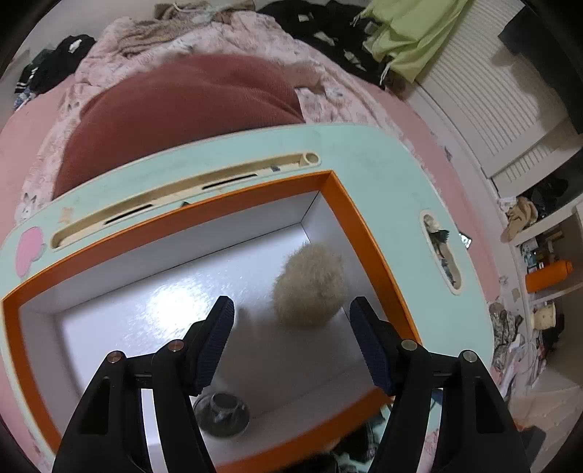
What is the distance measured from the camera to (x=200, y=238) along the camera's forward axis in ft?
0.43

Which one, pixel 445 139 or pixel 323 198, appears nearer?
pixel 323 198

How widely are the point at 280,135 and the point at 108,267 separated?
0.19 metres

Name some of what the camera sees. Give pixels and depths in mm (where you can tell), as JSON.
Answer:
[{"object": "beige fluffy ball", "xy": [310, 286]}, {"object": "red cushion", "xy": [182, 109], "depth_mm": 172}, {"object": "orange box", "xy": [366, 234], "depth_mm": 125}]

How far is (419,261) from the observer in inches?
7.73

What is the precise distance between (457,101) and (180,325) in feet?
3.31

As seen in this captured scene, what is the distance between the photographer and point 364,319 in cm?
9.2

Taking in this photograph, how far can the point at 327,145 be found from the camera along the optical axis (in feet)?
0.72

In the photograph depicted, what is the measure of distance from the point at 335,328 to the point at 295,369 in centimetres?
4.2

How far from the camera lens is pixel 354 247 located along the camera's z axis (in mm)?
136

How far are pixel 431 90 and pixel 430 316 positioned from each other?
93.3 centimetres

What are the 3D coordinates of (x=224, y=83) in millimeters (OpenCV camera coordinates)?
(-72, -177, 194)

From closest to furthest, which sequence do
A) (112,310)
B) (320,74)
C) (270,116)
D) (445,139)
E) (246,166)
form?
(112,310) < (246,166) < (270,116) < (320,74) < (445,139)

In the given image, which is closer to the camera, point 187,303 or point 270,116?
point 187,303

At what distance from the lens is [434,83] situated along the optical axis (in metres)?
0.58

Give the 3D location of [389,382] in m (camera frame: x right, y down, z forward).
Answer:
(0.035, 0.049, 0.062)

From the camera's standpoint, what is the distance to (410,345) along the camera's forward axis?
0.07m

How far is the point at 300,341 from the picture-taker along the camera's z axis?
0.15 metres
